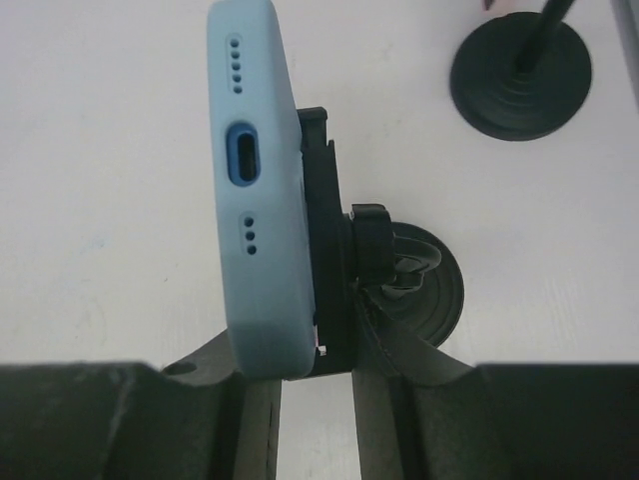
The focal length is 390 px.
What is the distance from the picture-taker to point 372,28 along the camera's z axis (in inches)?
14.34

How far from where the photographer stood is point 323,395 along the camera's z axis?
320 mm

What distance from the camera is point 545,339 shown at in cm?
29.9

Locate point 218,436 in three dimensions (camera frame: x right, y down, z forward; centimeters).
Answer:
(-1.5, 2.7, 5.5)

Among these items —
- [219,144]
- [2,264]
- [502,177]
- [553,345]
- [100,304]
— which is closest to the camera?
[219,144]

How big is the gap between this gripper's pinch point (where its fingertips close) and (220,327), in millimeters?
220

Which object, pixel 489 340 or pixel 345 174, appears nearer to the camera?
pixel 489 340

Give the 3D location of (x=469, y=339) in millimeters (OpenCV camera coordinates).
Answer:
(119, 75, 308)

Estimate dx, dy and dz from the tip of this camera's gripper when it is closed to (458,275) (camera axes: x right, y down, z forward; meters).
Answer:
(0.111, 0.006, 0.160)

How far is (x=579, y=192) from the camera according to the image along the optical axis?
312 mm

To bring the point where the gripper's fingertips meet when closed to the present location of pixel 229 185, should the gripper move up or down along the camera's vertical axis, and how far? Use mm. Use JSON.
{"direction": "up", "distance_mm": 28}

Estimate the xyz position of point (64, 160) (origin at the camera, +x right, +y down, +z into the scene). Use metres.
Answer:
(-0.264, -0.087, 0.397)

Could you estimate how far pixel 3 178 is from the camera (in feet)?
1.333

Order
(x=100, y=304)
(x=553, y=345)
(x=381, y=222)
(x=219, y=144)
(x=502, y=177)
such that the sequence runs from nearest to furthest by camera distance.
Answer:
1. (x=219, y=144)
2. (x=381, y=222)
3. (x=553, y=345)
4. (x=502, y=177)
5. (x=100, y=304)

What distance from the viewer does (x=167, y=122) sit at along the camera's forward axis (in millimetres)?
384

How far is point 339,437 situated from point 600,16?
41.7 cm

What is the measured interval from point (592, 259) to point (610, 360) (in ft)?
0.251

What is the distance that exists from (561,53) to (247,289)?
36.6cm

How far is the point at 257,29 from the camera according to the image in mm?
69

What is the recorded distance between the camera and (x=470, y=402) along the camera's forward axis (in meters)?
0.035

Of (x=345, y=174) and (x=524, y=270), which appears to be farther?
(x=345, y=174)

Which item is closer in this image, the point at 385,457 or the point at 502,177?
the point at 385,457

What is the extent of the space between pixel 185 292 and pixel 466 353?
247 millimetres

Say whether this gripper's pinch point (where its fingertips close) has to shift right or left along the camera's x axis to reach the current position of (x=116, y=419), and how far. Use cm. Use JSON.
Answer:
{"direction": "left", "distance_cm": 1.6}

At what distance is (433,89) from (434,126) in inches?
1.38

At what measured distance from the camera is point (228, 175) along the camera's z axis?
6.5cm

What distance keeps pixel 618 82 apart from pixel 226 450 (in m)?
0.406
